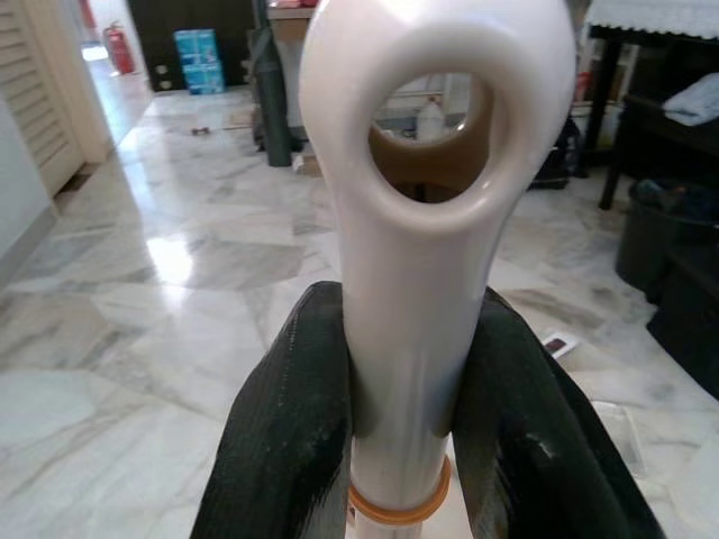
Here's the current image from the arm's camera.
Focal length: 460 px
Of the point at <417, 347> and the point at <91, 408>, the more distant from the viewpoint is the point at <91, 408>.
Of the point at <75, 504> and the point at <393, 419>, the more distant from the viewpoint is the point at <75, 504>.
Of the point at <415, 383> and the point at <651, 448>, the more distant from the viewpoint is the point at <651, 448>.
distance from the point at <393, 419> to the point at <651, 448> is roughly 108.7 cm
